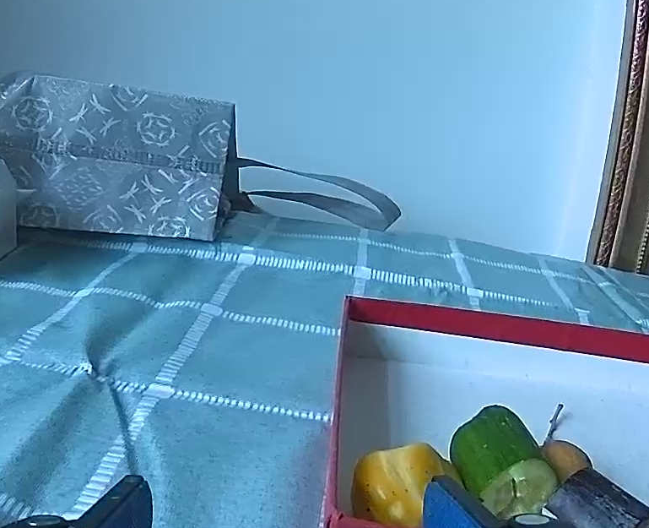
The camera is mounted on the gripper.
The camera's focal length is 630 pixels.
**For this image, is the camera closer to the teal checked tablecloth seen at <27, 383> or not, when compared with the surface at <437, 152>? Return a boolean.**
True

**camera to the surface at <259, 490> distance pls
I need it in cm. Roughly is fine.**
23 centimetres

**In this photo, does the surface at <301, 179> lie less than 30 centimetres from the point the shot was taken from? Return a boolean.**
False

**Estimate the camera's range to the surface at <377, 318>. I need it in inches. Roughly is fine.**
14 inches

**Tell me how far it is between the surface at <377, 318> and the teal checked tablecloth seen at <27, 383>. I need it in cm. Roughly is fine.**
19 centimetres

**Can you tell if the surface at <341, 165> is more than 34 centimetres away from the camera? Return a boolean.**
True

